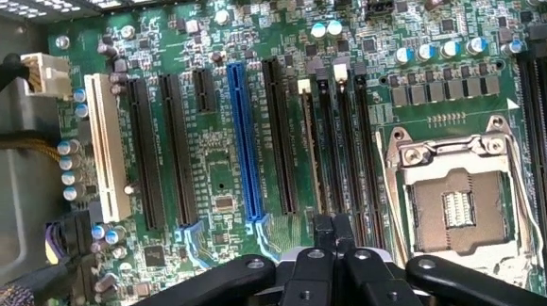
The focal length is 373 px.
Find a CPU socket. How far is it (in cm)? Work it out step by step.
Position in the image: (454, 206)
Edges: (398, 216), (525, 195)
Apparent size = sqrt((525 - 398)**2 + (216 - 195)**2) = 129 px
True size ~ 7.3 cm
Distance from the camera = focal length * true size / apparent size = 373 * 7.3 / 129 = 21.1 cm
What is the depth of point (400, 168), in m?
0.210
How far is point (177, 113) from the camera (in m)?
0.217
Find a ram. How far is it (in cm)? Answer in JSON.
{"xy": [311, 149], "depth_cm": 21.2}
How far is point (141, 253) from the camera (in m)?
0.224
